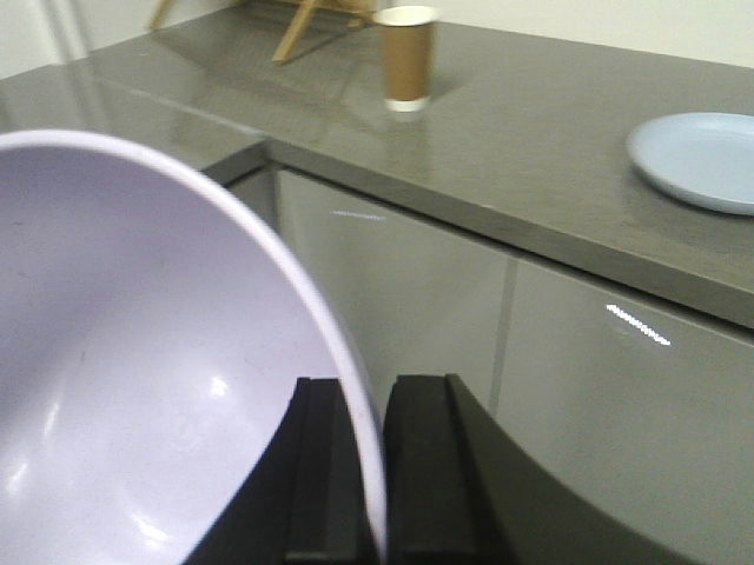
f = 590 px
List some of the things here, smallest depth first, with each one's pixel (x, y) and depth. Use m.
light blue plate: [706, 160], 0.706 m
brown paper cup: [408, 32], 0.849 m

